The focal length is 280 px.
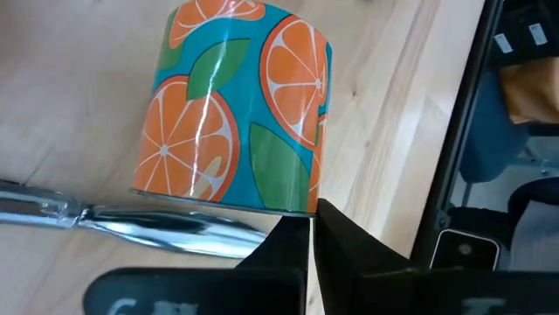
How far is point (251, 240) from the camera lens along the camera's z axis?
156 millimetres

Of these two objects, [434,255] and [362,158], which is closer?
[362,158]

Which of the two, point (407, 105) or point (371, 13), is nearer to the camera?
point (371, 13)

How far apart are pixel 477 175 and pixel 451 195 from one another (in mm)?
832

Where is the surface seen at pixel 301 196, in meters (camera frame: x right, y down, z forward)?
(0.006, 0.011, 0.086)

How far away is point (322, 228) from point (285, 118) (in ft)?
0.112

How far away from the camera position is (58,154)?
115 millimetres

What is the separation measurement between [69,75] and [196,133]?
8.3 cm

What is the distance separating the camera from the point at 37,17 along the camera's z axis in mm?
112

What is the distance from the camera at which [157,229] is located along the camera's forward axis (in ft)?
0.425

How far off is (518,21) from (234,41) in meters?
0.566

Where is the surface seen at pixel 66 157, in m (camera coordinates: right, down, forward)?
(-0.089, -0.002, 0.116)

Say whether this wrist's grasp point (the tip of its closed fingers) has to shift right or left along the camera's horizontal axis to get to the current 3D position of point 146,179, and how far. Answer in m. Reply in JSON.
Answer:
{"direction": "left", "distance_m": 0.048}

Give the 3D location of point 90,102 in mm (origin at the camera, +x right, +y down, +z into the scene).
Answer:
(-83, -25, 121)

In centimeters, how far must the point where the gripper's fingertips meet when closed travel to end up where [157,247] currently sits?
7.3

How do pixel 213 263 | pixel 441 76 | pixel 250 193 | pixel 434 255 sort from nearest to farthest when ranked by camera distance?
pixel 250 193 < pixel 213 263 < pixel 434 255 < pixel 441 76

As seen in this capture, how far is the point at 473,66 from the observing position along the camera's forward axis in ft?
0.982

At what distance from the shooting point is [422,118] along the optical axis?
0.252m

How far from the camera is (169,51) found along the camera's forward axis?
84 millimetres

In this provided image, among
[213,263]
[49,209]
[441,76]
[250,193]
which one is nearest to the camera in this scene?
[250,193]

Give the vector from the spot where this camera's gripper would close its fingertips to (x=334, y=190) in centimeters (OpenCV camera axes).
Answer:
(2.5, 0.1, 8.5)

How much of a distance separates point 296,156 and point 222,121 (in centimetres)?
2.4

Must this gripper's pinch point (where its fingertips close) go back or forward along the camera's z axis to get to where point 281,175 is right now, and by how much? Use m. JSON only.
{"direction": "back", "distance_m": 0.029}

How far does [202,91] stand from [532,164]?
1471 millimetres

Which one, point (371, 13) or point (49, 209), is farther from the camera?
point (371, 13)

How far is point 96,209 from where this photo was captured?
0.118m

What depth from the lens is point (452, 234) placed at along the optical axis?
0.761ft
